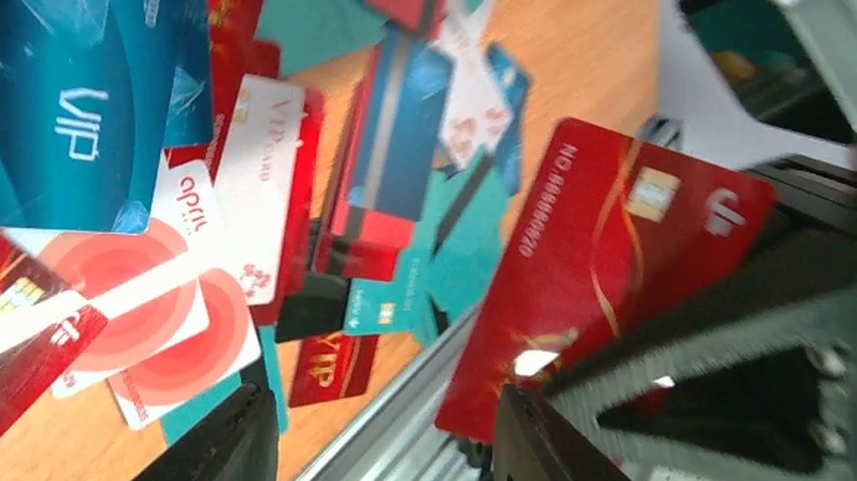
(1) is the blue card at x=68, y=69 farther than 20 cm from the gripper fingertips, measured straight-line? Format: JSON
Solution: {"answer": false}
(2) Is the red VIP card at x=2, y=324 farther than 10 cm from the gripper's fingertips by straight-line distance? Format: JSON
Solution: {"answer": true}
